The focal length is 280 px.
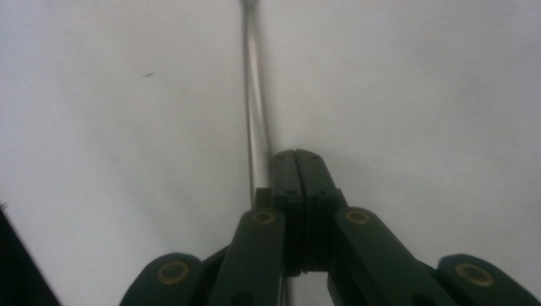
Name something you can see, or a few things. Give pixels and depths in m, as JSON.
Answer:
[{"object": "handle", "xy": [255, 109], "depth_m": 0.114}]

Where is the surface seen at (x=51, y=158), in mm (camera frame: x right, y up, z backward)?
(-104, -3, -131)

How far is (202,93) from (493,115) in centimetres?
11.1

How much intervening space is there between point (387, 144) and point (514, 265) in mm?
62

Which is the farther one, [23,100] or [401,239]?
[23,100]

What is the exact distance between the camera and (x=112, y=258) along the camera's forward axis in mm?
126

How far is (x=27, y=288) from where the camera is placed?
0.441 feet

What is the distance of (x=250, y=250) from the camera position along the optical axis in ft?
0.189

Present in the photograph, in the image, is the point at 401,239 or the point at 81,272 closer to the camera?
the point at 401,239

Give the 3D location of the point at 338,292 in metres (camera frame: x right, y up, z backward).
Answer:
(0.017, -0.035, -0.068)

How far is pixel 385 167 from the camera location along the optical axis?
0.106 m

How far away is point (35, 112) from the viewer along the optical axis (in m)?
0.132

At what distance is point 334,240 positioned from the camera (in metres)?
0.070

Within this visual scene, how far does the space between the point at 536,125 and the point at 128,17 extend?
0.547ft

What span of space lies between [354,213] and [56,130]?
0.138 m

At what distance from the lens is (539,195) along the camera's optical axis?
97mm

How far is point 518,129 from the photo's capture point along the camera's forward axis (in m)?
0.098

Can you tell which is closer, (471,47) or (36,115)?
(471,47)
